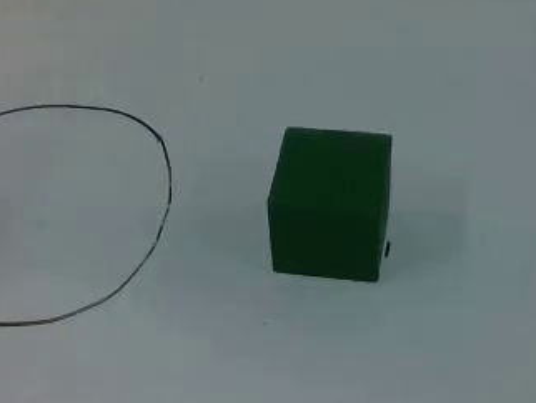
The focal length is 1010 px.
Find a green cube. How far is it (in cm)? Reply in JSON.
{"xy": [330, 203], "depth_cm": 42.6}
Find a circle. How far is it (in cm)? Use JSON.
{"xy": [29, 213], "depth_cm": 50.3}
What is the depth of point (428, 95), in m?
0.542
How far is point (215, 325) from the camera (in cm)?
45.2
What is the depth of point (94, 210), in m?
0.502
